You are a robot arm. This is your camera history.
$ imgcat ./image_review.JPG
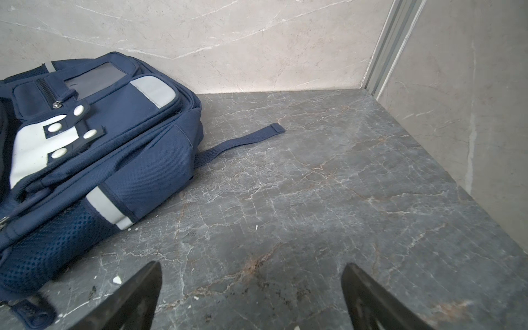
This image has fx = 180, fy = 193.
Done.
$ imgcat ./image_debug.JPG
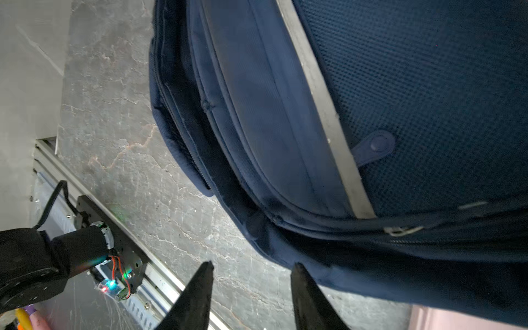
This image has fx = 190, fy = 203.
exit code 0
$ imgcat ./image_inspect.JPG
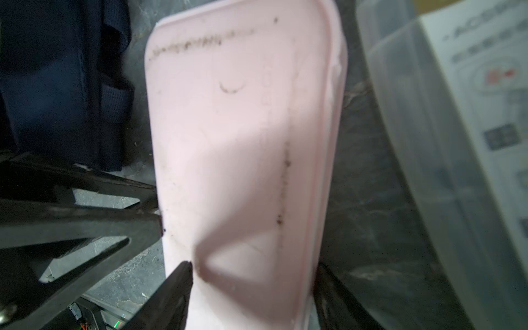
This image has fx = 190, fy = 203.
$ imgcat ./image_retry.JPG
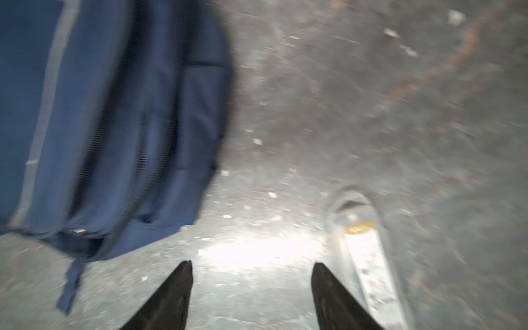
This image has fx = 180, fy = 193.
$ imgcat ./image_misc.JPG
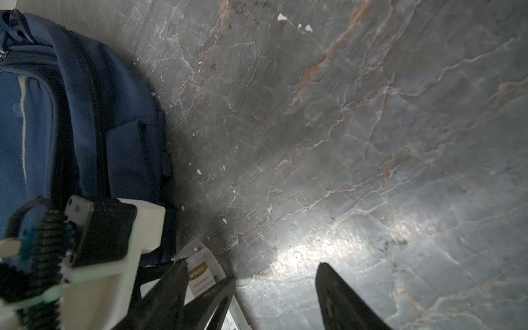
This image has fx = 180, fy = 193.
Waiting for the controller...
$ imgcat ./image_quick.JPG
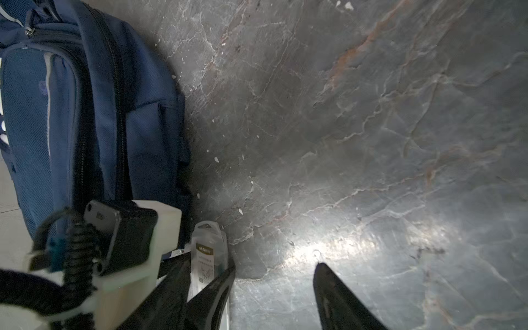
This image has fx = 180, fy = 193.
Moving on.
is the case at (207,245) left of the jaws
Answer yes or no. yes
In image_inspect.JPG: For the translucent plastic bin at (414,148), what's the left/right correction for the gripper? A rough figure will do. right 0.06 m
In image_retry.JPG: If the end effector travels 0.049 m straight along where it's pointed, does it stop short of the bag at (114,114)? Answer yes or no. yes
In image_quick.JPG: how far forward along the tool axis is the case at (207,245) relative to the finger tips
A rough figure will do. roughly 0.08 m
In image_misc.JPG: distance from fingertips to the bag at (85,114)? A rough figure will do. roughly 0.19 m
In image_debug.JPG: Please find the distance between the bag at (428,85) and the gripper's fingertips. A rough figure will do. roughly 0.11 m
